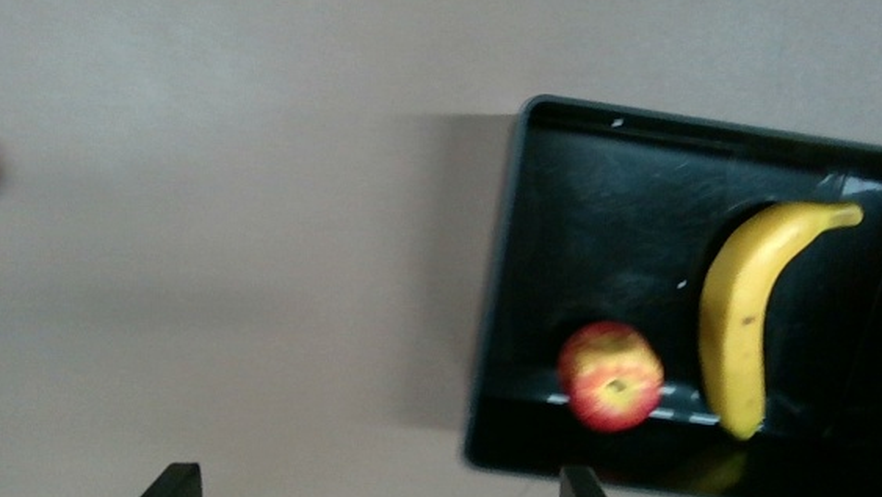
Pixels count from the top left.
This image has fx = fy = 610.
The physical width of the apple comes out to 7 cm.
From the viewpoint of this photo, the banana @ (755, 253) is 42 cm away.
The straight-line distance between the banana @ (755, 253) and the apple @ (610, 372) is 13 cm.
